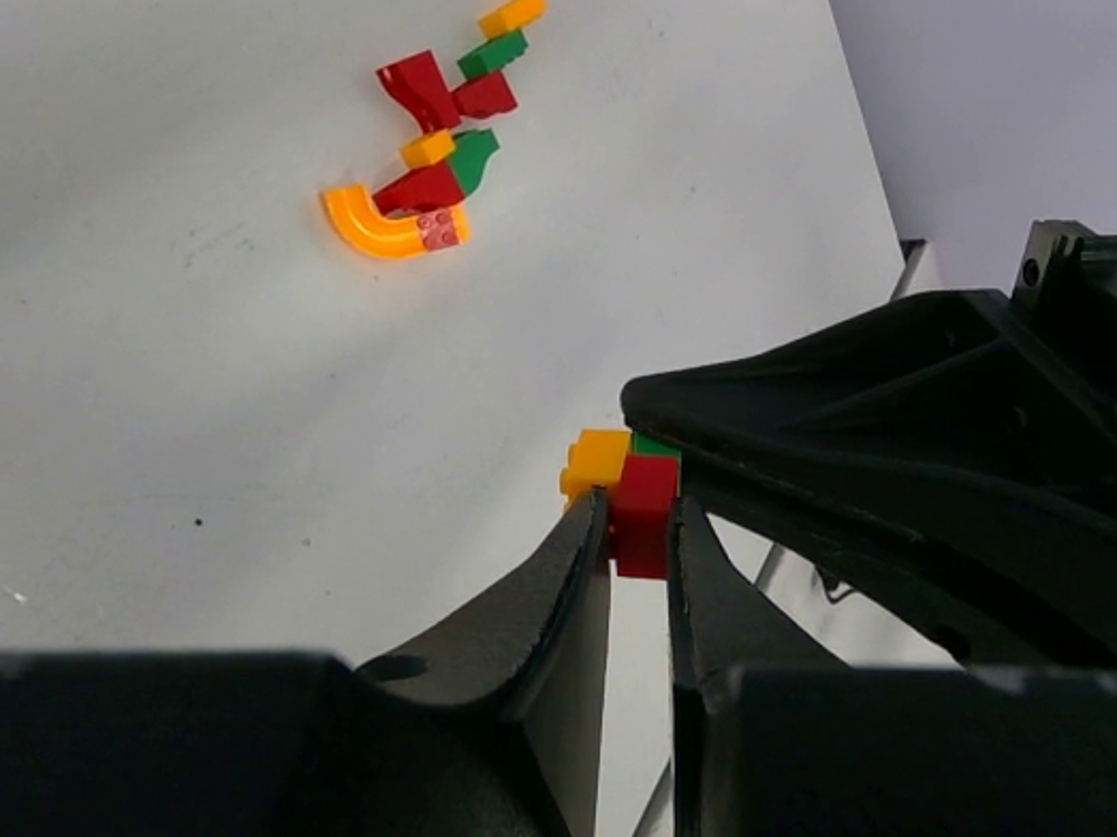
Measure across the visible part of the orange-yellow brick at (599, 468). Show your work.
True size ≈ 1.0 cm
Edges: (567, 457), (620, 475)
Apparent size = √((620 − 567)² + (475 − 457)²) = 56 px
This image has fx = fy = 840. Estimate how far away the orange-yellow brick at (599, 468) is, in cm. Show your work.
Distance = focal length × true size ÷ apparent size = 840 × 1.0 ÷ 56 = 15.0 cm
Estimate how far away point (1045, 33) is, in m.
0.668
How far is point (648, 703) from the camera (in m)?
0.492
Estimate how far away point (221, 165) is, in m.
0.290
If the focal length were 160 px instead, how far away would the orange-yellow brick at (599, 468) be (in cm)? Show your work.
Distance = focal length × true size ÷ apparent size = 160 × 1.0 ÷ 56 = 2.9 cm
